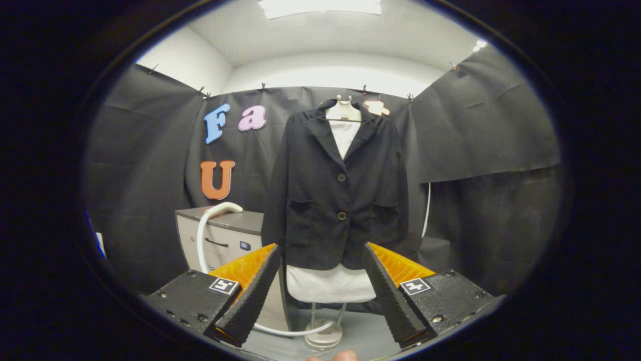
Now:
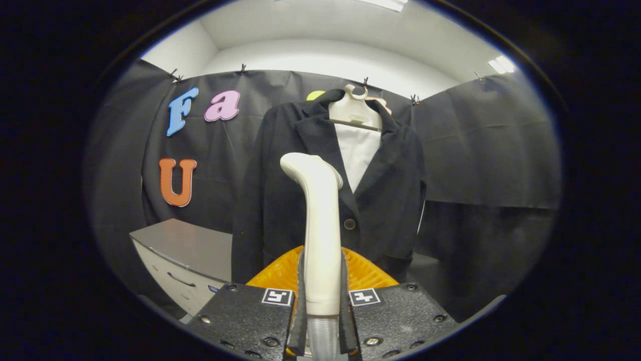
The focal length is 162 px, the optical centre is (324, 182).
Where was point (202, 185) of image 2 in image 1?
[239, 180]
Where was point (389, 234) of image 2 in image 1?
[372, 186]
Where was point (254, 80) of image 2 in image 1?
[274, 96]
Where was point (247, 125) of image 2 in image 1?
[274, 132]
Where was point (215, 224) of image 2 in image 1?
[250, 210]
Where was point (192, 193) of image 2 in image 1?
[230, 187]
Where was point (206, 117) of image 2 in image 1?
[240, 127]
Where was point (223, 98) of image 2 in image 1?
[252, 112]
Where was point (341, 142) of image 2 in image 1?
[334, 131]
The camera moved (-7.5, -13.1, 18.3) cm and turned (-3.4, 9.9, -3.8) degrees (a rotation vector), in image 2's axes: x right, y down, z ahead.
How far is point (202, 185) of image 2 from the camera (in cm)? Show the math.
Match in image 1: (239, 180)
Lens distortion: too large to triangulate
Depth by eye: about 63.6 cm
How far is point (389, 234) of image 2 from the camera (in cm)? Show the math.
Match in image 1: (372, 186)
Lens distortion: too large to triangulate
Depth by eye: about 29.6 cm
